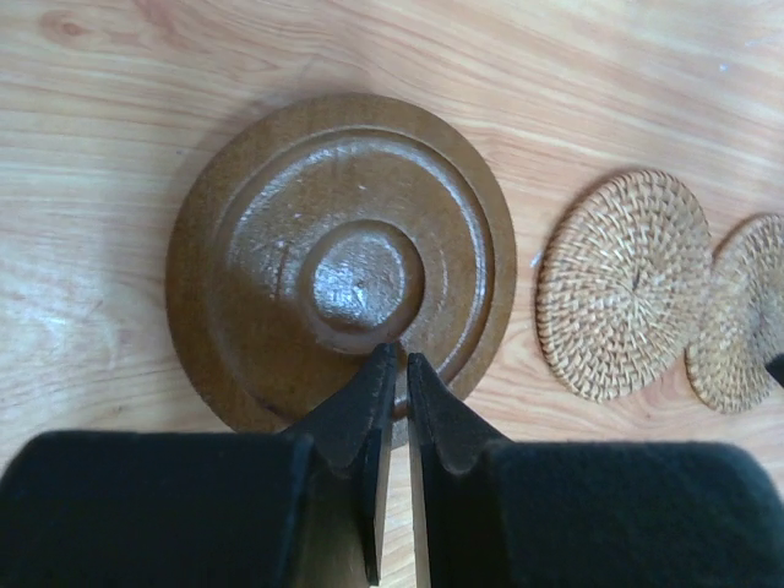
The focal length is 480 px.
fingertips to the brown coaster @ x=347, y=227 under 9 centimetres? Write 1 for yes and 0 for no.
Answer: 1
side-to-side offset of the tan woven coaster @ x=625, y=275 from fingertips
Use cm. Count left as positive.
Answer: -10
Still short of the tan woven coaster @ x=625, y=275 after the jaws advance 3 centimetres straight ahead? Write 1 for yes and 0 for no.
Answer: 1
